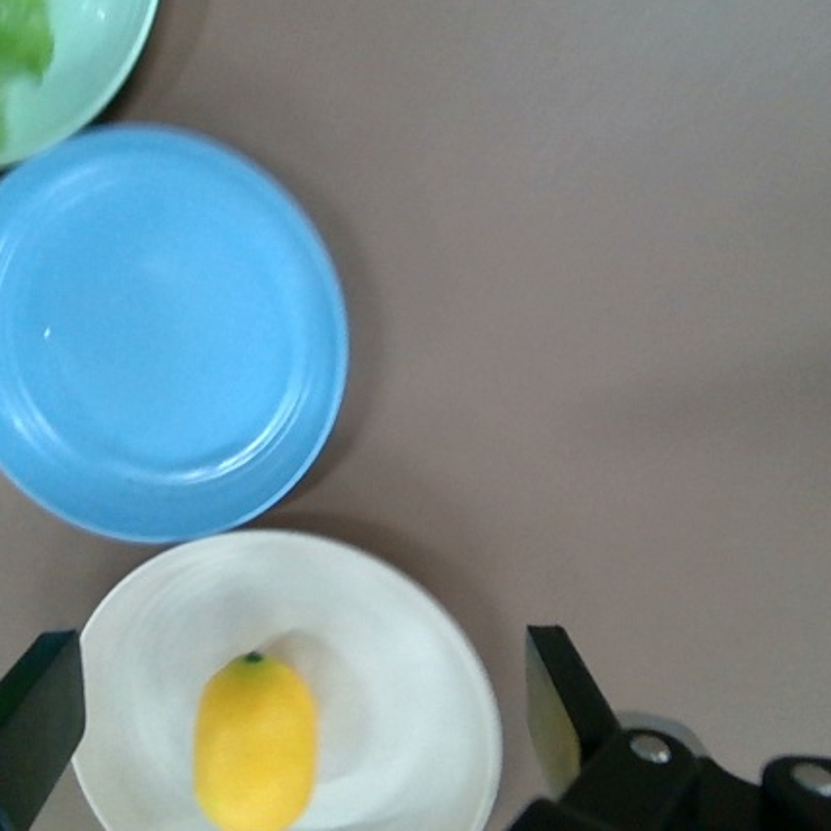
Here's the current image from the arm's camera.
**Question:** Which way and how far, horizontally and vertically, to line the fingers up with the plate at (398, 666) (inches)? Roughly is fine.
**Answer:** right by 1 in, then down by 5 in

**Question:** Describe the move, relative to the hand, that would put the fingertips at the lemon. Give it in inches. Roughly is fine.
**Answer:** left by 1 in, then down by 5 in, then forward by 7 in

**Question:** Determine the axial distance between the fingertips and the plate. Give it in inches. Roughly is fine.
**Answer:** roughly 8 in

